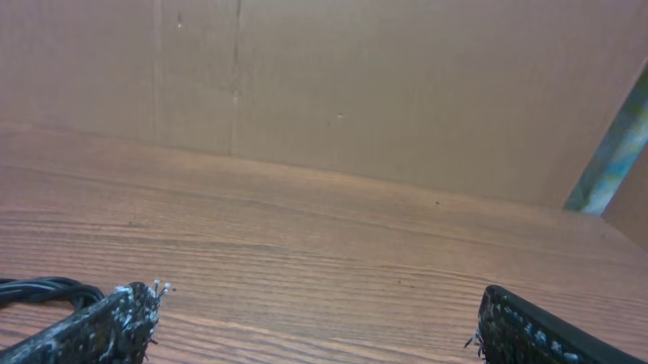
From the lens, point (241, 41) is about 55.2 cm away.
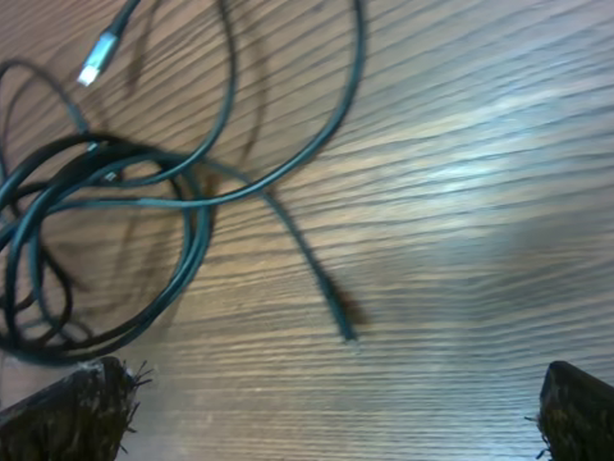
From the lens, point (416, 115) is about 18.5 cm away.
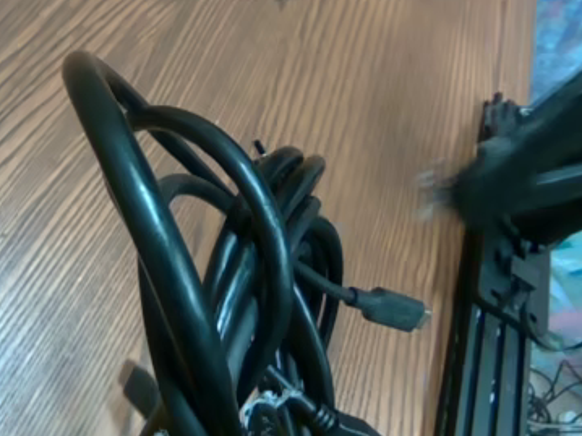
From the lens, point (493, 237) is about 43.5 cm away.
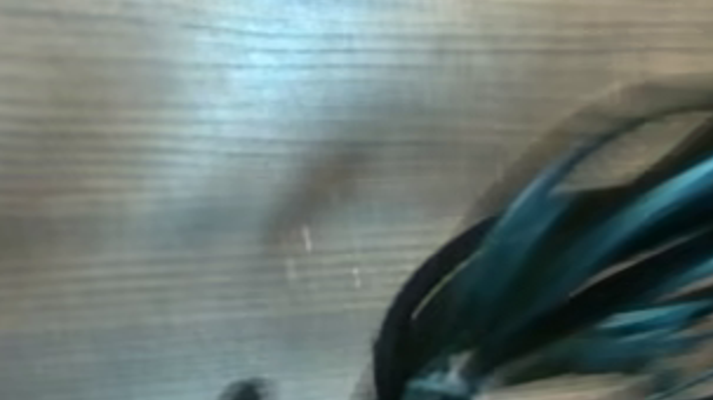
From the lens, point (368, 52) is about 22.6 cm away.
